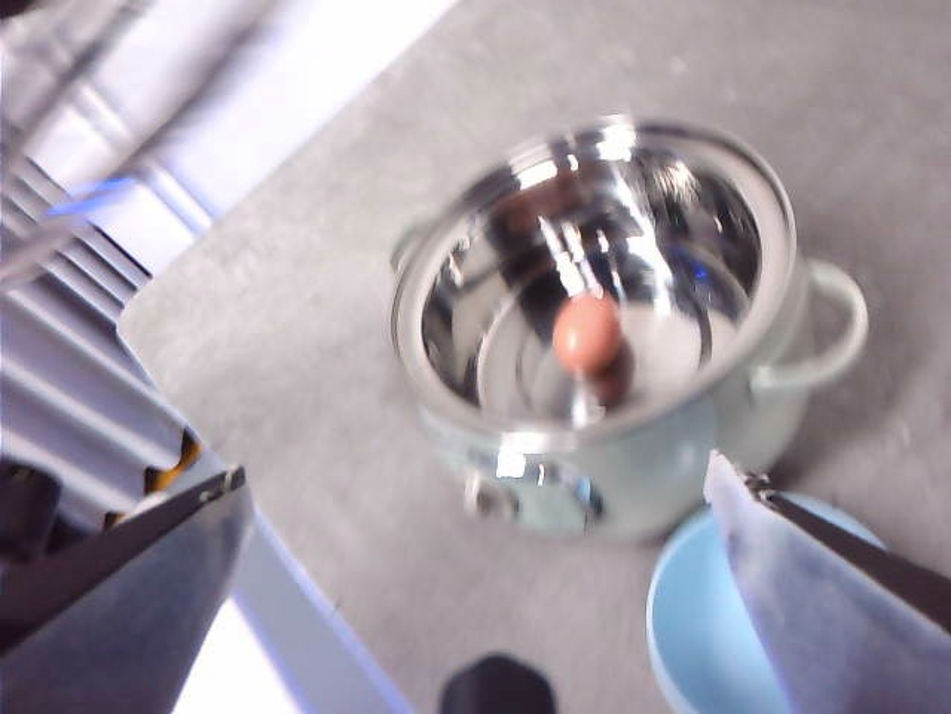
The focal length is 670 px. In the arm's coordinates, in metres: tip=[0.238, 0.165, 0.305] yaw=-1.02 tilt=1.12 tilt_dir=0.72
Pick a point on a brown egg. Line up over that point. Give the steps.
Brown egg: at (587, 335)
Spot straight below the gripper: below the image
Error right in the image ≈ -0.001 m
Error up in the image ≈ 0.208 m
Image right, in the arm's axes = (cos(yaw), sin(yaw)) = (cos(-1.02), sin(-1.02)) = (0.523, -0.852)
Image up, in the arm's axes = (-sin(yaw), cos(yaw)) = (0.852, 0.523)
Move = error right * image right + error up * image up = -0.001 * (0.523, -0.852) + 0.208 * (0.852, 0.523) = (0.177, 0.110) m
Goal = tip + move = (0.238, 0.165) + (0.177, 0.110) = (0.415, 0.275) m
Distance to move = sqrt(0.177^2 + 0.110^2) = 0.208 m
Lined up before moving (within 0.02 m)? 0.208 >= 0.02, so no
